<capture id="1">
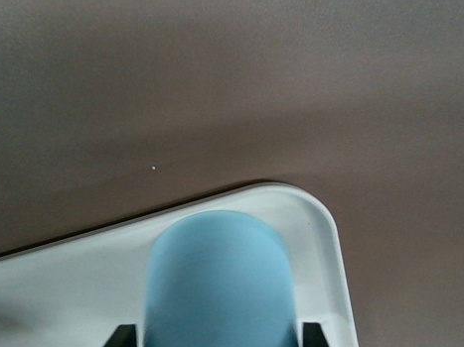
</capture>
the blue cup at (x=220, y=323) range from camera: 12.9 cm
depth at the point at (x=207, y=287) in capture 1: 14.1 cm
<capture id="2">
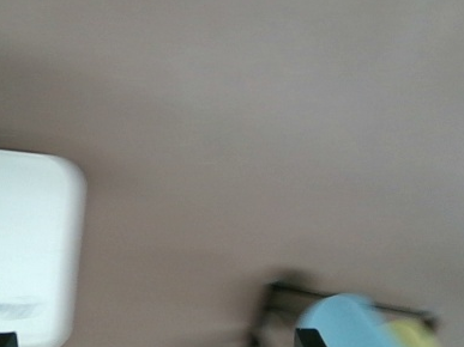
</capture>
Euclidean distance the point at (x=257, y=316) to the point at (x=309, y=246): 10.4 cm
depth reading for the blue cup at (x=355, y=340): 41.9 cm
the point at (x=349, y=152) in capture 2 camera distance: 53.3 cm
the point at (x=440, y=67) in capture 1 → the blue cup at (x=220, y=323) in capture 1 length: 14.5 cm
